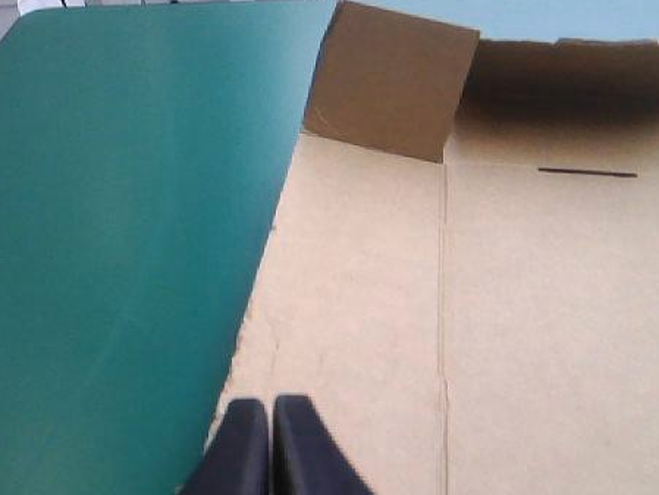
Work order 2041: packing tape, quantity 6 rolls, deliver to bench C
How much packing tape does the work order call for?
6 rolls
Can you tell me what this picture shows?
A dark two-fingered gripper hovers over a flattened piece of brown cardboard with some flaps raised, lying on a teal-green surface.
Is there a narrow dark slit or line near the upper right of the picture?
Yes, there is a short, thin dark line there.
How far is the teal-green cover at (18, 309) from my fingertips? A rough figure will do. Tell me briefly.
The separation between the fingertips and the teal-green cover at (18, 309) measures 307 millimetres.
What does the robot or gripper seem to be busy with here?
Possibly handling or folding cardboard
